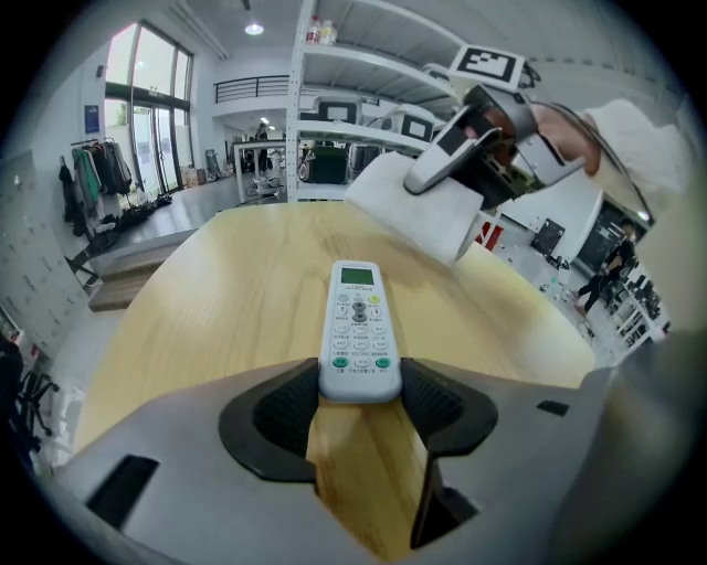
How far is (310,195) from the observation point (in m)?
0.870

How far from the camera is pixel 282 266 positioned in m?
0.189

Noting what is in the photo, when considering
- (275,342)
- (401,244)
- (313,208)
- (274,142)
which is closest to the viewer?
(275,342)

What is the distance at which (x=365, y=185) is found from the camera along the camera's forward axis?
0.167 m

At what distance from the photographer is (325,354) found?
0.095 metres

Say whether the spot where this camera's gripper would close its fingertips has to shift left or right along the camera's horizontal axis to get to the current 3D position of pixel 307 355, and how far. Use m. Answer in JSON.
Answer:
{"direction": "left", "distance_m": 0.044}

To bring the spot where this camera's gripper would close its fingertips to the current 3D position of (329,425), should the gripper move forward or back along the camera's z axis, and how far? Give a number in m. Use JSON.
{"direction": "back", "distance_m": 0.033}

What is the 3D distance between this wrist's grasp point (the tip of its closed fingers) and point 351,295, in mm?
46

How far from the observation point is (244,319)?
12.6 cm

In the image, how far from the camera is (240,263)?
0.188 metres

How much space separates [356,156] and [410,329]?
6.509 meters

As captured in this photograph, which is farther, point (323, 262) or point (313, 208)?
point (313, 208)

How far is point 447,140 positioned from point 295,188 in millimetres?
885

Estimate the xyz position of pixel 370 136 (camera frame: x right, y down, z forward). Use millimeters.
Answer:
(66, -769, 719)

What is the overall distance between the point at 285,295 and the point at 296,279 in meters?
0.025

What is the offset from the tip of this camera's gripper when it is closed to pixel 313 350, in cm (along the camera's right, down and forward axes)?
(-4.1, -0.3, 0.3)

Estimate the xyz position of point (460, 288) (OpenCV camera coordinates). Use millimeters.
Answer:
(125, 10, 186)

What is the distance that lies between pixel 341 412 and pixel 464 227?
0.177 meters

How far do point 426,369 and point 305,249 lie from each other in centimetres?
20.3

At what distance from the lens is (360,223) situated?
0.321 m

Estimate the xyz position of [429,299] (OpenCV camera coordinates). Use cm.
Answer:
(7.5, 2.0, 16.7)

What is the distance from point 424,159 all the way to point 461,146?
0.035 m

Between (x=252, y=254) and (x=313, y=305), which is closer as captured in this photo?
(x=313, y=305)

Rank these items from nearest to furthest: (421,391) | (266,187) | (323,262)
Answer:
(421,391)
(323,262)
(266,187)

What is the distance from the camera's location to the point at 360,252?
0.752 feet

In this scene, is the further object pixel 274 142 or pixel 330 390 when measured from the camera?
pixel 274 142

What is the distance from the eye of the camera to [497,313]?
0.514 ft
